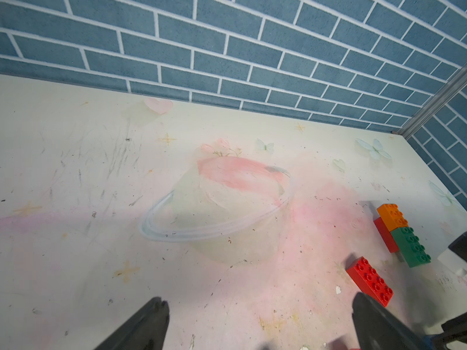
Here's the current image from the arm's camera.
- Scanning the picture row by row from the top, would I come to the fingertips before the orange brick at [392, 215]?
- no
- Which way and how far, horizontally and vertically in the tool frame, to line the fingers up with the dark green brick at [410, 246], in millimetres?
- right by 260 mm / down by 151 mm
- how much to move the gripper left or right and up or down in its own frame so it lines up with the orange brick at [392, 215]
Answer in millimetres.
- right by 250 mm / down by 123 mm
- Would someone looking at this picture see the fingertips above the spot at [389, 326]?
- yes
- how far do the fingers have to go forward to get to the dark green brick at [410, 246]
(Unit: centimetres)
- roughly 19.7 cm
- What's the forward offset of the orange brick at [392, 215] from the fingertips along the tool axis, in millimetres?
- roughly 245 mm
